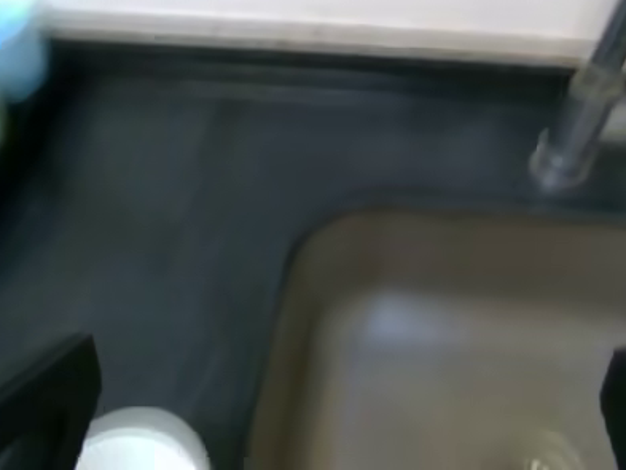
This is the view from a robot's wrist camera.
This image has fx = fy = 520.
The faucet within 20 inches of the fingers' ends? yes
